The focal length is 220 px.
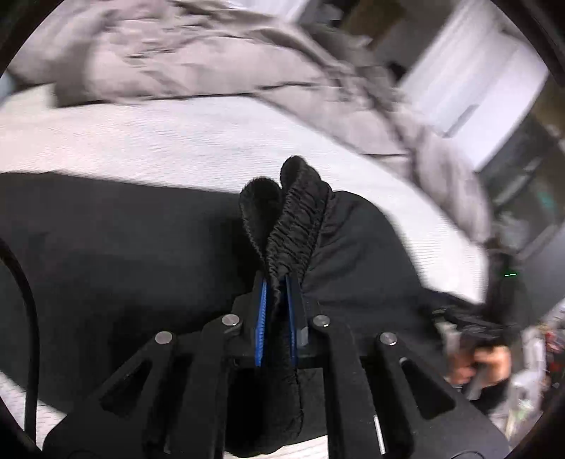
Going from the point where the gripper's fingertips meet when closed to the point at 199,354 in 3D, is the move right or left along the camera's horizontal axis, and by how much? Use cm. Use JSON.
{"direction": "left", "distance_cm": 2.5}

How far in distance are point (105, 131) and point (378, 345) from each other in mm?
361

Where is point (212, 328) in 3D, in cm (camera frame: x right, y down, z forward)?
(-2.5, 4.0, 7.4)

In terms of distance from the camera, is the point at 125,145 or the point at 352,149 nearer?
the point at 125,145

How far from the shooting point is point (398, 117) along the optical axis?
51.2 centimetres

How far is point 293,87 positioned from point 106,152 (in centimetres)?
44.0

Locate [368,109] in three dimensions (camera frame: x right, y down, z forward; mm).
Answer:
(250, -315, 495)

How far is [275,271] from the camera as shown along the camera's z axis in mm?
130

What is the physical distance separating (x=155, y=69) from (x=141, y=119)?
5.04 inches

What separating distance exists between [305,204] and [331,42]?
0.78 meters

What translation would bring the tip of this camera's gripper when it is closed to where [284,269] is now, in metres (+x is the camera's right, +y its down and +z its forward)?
(0.005, -0.007, 0.004)

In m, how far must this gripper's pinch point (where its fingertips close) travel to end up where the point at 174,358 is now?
0.08

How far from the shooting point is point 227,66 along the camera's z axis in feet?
1.18

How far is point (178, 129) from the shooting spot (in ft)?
0.91

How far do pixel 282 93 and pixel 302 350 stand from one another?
1.736 feet

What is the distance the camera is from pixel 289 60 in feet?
1.40

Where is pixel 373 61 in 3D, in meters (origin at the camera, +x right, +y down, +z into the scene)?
(0.316, -0.536, 0.508)

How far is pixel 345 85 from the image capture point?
0.49 m

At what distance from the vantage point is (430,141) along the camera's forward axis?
0.50 metres

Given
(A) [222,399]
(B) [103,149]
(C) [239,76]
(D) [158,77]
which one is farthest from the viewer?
(C) [239,76]

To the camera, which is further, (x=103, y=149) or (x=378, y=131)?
(x=378, y=131)

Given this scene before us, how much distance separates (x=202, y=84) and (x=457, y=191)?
2.461ft

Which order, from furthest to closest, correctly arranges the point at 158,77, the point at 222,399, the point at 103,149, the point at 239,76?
the point at 239,76 > the point at 158,77 > the point at 103,149 > the point at 222,399

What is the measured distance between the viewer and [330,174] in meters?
0.36

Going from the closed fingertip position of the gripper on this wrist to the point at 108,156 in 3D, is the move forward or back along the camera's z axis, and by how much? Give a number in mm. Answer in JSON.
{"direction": "forward", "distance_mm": 66}

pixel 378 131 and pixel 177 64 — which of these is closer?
pixel 177 64

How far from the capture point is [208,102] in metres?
0.36
